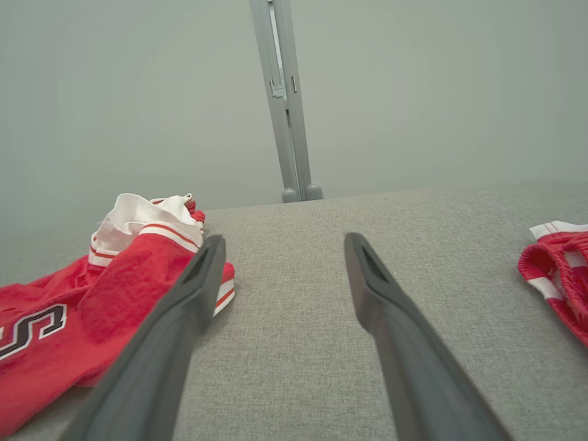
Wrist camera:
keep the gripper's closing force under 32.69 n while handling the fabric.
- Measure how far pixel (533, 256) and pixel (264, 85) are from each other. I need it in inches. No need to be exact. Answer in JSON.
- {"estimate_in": 20}
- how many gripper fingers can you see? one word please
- two
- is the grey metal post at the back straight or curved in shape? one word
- straight
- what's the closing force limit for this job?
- the closing force has to stay under 32.69 n.
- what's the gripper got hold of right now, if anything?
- it isn't holding anything, the space between its fingers is empty.
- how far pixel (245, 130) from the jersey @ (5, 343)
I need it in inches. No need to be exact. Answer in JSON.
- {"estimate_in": 21}
